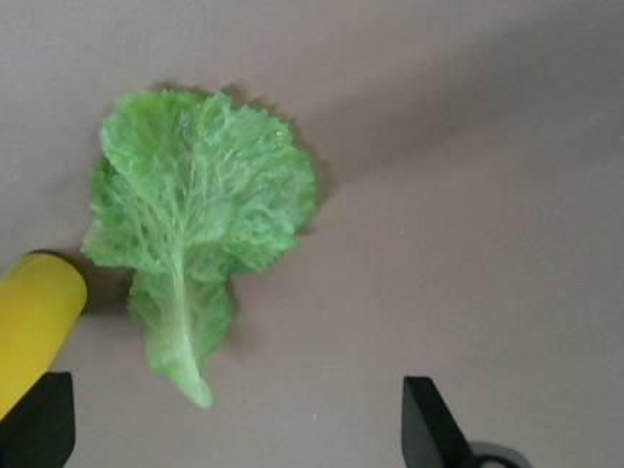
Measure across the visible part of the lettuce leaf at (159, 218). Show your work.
True span ≈ 10.3 cm
Opposite edges: (90, 180), (256, 271)
Span in the image = √((256 - 90)² + (271 - 180)²) = 189 px
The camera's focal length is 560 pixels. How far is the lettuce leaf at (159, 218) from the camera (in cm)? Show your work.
Depth = focal length · true span / span in the image = 560 · 10.3 / 189 = 30.5 cm
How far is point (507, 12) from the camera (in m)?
0.251
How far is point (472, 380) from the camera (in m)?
0.344
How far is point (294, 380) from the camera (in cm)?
35.2
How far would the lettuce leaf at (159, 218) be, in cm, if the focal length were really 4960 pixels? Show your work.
Depth = focal length · true span / span in the image = 4960 · 10.3 / 189 = 270.3 cm
